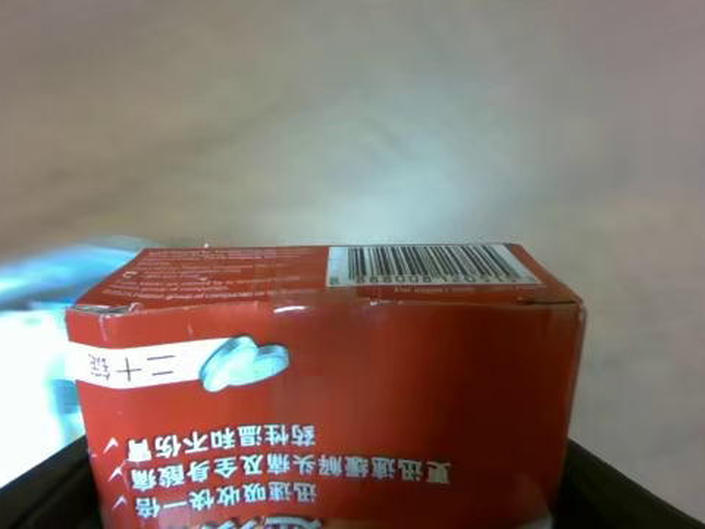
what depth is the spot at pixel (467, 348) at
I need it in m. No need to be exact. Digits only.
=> 0.07
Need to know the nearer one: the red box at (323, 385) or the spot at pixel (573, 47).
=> red box at (323, 385)
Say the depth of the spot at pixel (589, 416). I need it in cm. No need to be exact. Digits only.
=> 26
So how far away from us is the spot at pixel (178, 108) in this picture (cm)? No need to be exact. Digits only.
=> 30
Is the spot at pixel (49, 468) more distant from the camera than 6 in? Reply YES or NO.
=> NO
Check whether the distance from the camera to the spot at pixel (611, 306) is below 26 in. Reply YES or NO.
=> YES
